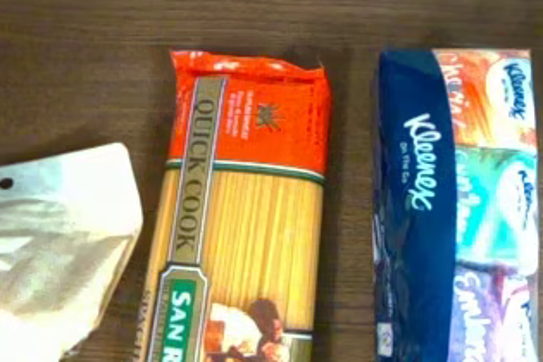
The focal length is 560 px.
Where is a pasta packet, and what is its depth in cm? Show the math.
Location: (230, 285)
Edges: (153, 236), (318, 253)
Size in the image = sqrt((318 - 153)^2 + (253 - 236)^2) = 166 px
Actual size ≈ 8.2 cm
Depth = focal length * actual size / size in the image = 560 * 8.2 / 166 = 27.7 cm
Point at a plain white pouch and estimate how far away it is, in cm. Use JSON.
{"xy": [23, 228], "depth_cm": 29.0}
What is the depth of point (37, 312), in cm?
25.1
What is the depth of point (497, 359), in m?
0.215
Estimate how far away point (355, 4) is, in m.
0.354
